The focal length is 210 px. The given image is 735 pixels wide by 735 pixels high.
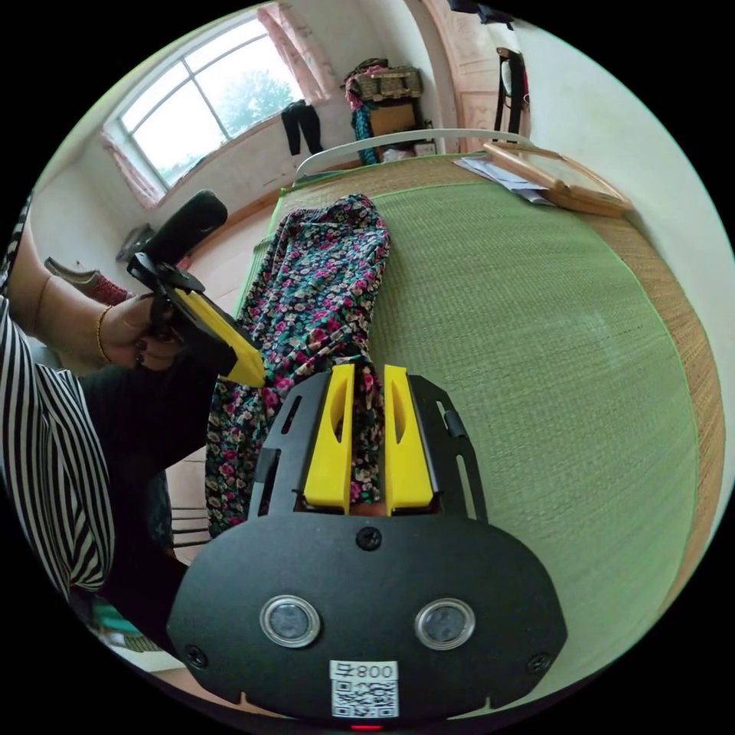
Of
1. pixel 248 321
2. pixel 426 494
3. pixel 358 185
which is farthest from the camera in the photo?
pixel 358 185

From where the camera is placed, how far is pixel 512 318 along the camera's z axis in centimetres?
16.7

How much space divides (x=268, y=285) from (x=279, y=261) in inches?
1.63

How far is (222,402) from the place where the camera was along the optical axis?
0.18 metres

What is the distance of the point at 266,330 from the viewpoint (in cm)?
21.2

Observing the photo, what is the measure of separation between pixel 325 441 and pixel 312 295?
189 millimetres

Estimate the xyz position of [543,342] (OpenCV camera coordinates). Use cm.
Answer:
(15.4, -2.9, 15.2)

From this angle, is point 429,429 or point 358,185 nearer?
point 429,429

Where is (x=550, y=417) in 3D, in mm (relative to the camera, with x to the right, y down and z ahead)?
(140, 32, 129)

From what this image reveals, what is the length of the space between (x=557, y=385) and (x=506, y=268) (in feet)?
0.45

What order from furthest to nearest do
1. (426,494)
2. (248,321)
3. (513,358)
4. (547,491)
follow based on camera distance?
(248,321), (513,358), (547,491), (426,494)

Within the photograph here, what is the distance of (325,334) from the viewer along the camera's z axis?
0.18 m

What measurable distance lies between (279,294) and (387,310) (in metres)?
0.13

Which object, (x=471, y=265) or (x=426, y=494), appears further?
(x=471, y=265)

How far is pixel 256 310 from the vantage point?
0.23 metres

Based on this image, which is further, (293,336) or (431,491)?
(293,336)

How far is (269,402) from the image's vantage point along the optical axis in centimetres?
17.3

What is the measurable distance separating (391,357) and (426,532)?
14.8 cm

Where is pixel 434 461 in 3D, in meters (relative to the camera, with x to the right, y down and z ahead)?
(0.022, 0.029, 0.069)

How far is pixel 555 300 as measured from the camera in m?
0.16

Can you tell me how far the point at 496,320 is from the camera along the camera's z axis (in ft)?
0.56

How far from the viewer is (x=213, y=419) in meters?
0.17

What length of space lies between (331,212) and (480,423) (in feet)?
1.04
